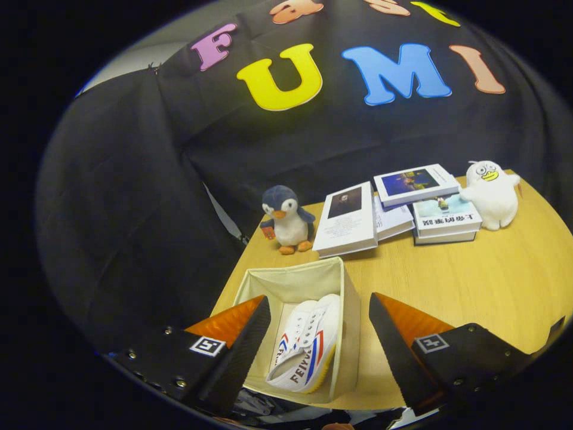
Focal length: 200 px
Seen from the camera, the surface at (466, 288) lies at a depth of 9.8 in.
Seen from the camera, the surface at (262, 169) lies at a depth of 35.7 in.
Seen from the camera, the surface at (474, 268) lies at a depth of 10.6 in.
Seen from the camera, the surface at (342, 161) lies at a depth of 30.6 in.
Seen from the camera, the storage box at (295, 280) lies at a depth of 13.9 in.
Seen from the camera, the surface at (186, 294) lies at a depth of 31.3 in.
